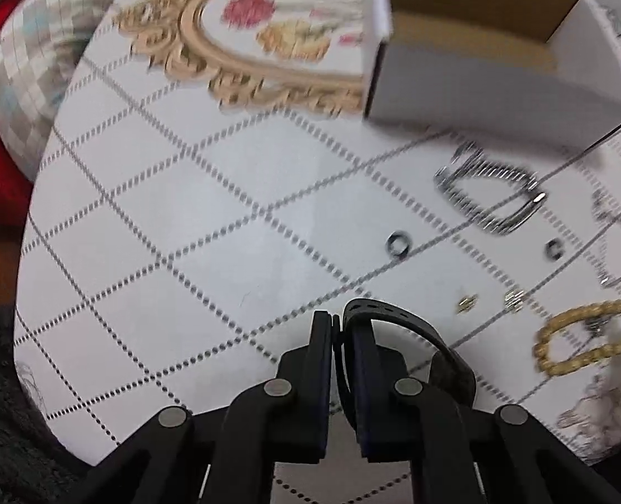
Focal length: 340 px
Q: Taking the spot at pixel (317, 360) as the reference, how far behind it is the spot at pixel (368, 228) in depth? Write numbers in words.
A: Ten centimetres.
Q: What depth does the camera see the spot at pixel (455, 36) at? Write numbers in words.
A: Twenty-two centimetres.
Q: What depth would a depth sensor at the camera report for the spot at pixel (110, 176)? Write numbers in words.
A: Twenty centimetres.
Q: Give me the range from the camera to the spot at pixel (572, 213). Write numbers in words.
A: Twenty centimetres.
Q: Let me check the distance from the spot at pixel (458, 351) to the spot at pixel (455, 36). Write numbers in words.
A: Twenty-four centimetres.
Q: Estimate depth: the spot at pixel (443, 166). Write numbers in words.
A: Twenty centimetres.
